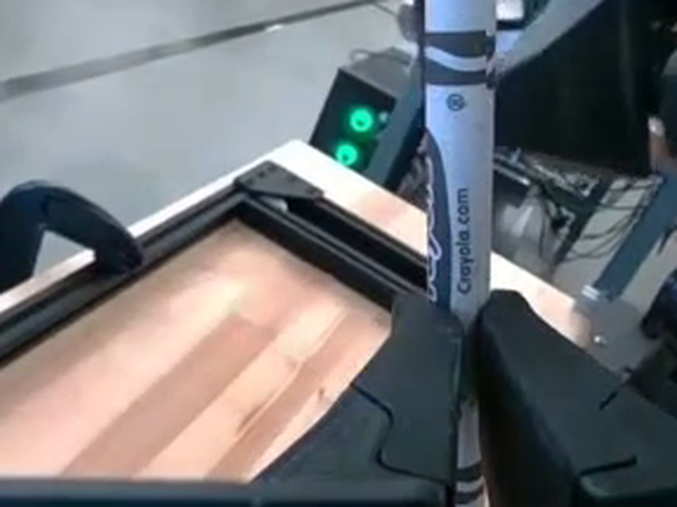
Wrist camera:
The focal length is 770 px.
distance from camera to point x=147, y=225? Give it in cm. Leave out the unit. 57.4
Is point x=607, y=76 more remote from the camera than the pale grey-white crayon at pixel x=458, y=173? Yes or no? yes
please estimate depth for point x=513, y=373
Give it in cm. Leave out the unit. 7.8
Quick one: depth of point x=649, y=203? Give it in cm. Leave out the unit. 155.3
